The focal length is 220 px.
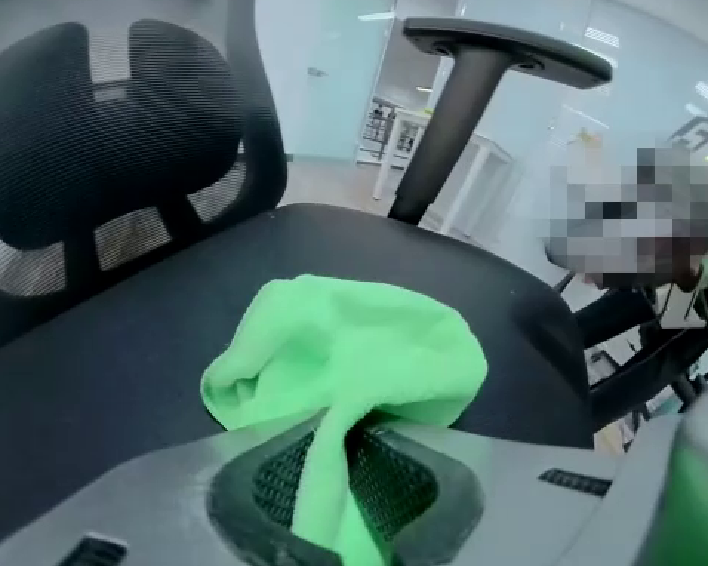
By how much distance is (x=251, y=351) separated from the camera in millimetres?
106

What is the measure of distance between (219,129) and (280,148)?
0.102 m

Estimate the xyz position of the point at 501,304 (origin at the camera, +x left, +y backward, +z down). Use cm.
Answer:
(-14.6, -20.0, 1.9)

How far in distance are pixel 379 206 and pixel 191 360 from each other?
1900mm

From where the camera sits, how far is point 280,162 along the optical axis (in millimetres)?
337

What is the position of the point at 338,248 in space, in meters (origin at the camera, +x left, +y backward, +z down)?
(0.017, -0.250, -0.039)

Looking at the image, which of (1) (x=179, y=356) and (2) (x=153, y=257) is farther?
(2) (x=153, y=257)

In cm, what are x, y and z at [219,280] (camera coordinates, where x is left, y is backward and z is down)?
(12.5, -18.9, -0.4)

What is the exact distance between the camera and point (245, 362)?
10.6 centimetres

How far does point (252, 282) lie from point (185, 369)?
97 mm

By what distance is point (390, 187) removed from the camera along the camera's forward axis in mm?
2434

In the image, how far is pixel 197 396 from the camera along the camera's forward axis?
10.7cm

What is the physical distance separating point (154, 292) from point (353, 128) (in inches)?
120.81

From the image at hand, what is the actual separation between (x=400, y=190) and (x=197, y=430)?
1.130 feet

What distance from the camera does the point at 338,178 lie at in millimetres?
2232

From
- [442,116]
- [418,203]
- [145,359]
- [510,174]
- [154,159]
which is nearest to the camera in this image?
[145,359]

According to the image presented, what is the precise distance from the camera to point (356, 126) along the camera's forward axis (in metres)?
2.531

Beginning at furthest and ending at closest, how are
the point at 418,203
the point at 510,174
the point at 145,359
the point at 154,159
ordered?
1. the point at 510,174
2. the point at 418,203
3. the point at 154,159
4. the point at 145,359

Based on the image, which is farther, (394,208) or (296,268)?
(394,208)

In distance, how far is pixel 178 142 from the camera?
206 millimetres

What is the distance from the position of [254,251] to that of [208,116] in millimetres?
198

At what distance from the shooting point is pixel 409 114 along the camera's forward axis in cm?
148.4

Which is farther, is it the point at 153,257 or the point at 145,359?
the point at 153,257
